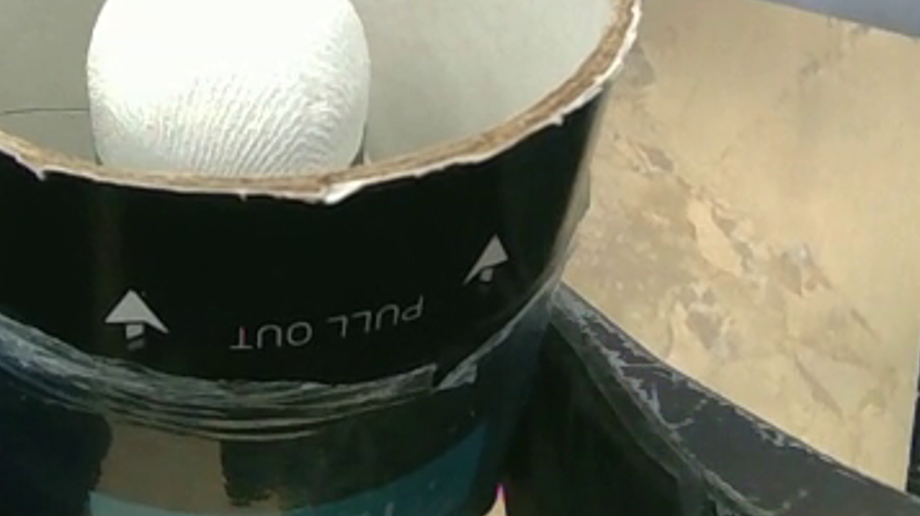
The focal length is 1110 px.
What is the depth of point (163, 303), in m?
0.074
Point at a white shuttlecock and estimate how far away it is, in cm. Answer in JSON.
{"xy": [230, 50], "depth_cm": 9.3}
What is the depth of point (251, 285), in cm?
7.3
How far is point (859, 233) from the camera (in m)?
0.569
